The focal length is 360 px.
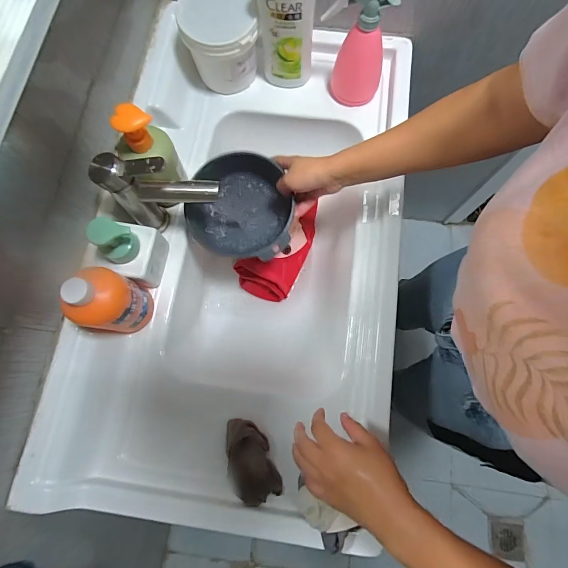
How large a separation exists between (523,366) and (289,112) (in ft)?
2.02

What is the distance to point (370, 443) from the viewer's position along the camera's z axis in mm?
391

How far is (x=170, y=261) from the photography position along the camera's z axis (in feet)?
1.88

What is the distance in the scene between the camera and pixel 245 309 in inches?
27.00

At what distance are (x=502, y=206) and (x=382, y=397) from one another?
342 millimetres

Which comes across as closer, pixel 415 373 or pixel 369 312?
pixel 369 312

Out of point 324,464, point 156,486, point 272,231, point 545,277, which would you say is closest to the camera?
point 545,277

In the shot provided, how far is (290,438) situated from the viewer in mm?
511

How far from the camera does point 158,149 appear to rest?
0.48 meters

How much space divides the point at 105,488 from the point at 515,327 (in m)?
0.52

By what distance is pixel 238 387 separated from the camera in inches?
21.51

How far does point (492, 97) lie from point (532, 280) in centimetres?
21.4

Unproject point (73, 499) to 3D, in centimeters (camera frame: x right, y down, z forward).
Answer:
(-26.7, 27.1, 48.1)

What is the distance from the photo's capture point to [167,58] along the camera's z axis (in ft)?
1.94

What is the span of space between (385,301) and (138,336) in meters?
0.38

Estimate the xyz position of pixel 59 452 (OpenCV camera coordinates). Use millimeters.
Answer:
(-286, 212, 478)

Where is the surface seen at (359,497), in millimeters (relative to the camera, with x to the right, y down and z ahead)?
(72, 202, 357)

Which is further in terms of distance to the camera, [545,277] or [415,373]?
[415,373]

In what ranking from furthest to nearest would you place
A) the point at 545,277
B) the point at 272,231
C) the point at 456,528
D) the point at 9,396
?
the point at 456,528, the point at 272,231, the point at 9,396, the point at 545,277

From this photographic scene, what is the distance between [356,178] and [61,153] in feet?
1.23

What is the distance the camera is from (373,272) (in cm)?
57.5

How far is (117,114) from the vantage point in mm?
403

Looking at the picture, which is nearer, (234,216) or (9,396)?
(9,396)
